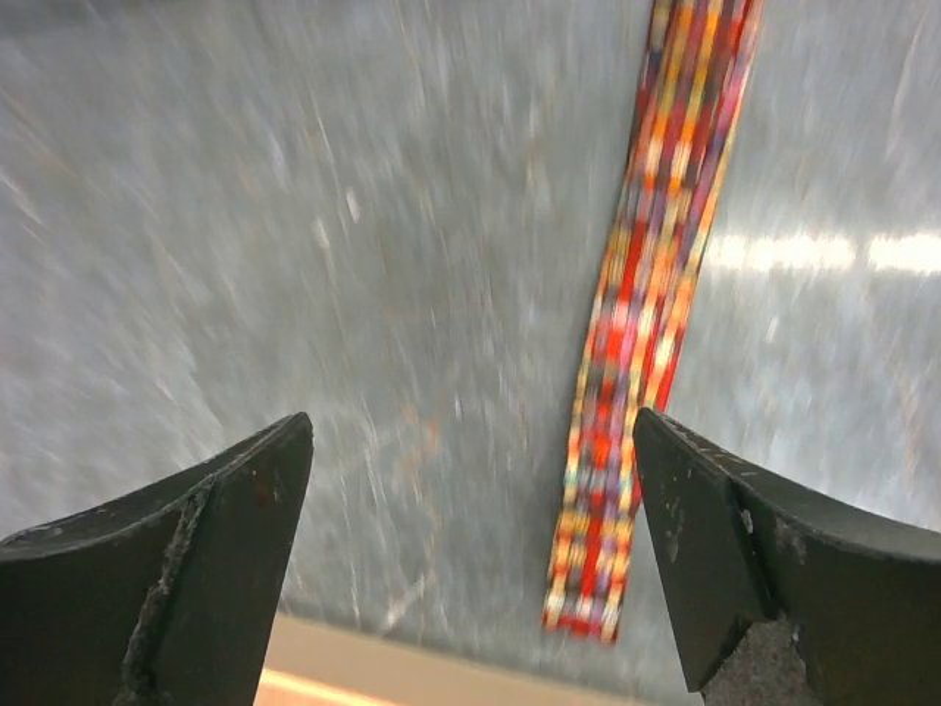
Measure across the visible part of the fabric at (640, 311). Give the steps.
True size ≈ 4.6 cm
Opposite edges: (594, 302), (686, 321)
Apparent size = √((686 − 594)² + (321 − 302)²) = 94 px
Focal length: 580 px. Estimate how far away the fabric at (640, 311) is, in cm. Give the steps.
Distance = focal length × true size ÷ apparent size = 580 × 4.6 ÷ 94 = 28.4 cm
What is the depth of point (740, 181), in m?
0.29
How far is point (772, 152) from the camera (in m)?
0.28
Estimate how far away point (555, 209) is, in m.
0.30
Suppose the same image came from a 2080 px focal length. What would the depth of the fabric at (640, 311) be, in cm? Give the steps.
Distance = focal length × true size ÷ apparent size = 2080 × 4.6 ÷ 94 = 101.8 cm
